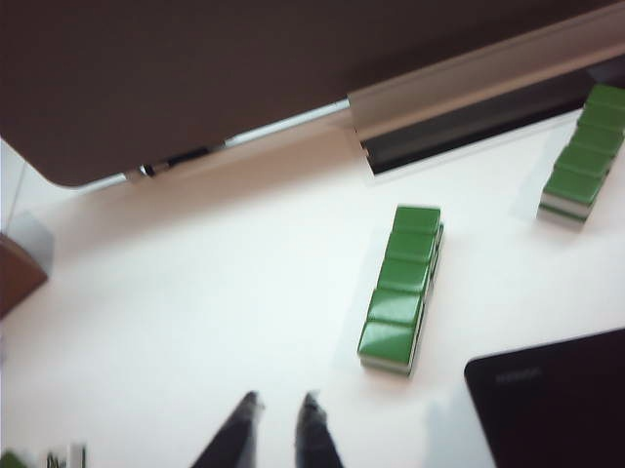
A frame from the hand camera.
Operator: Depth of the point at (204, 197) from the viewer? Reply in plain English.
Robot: The camera is 587mm from the point at (204, 197).
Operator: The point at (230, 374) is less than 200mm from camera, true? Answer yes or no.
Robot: No.
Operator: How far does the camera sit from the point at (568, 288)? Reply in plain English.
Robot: Roughly 405mm.
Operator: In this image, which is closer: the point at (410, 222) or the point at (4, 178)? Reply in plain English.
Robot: The point at (410, 222), by the look of it.
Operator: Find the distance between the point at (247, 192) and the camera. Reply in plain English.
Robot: 573mm, roughly.
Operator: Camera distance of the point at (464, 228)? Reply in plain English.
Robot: The point at (464, 228) sits about 467mm away.
